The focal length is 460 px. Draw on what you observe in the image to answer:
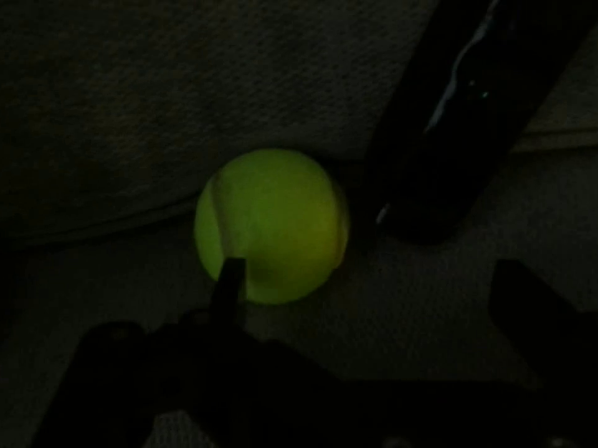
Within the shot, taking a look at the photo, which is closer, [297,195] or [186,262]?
[297,195]

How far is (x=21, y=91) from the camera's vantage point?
16.0cm

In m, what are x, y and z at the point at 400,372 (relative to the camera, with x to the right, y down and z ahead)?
(0.034, 0.049, 0.153)

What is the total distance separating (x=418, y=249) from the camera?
18.7 cm

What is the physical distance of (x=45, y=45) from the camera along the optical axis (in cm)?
15.2

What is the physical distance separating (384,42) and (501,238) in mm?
88

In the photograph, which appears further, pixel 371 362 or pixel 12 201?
pixel 12 201

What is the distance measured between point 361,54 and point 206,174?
7.9 cm

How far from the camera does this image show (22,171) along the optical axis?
0.181 metres

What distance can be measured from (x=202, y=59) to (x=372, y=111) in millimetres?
66

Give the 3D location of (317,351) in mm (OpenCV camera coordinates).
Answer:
(7, 46, 164)

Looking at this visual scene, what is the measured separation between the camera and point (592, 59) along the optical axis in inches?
6.75

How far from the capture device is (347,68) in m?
0.165

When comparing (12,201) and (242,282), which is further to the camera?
(12,201)

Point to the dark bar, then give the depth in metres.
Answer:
(477,119), 0.157 metres

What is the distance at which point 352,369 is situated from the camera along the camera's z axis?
0.157 meters

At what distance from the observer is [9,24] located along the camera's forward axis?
148 mm

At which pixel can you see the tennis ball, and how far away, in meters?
(278, 218), 0.161 meters
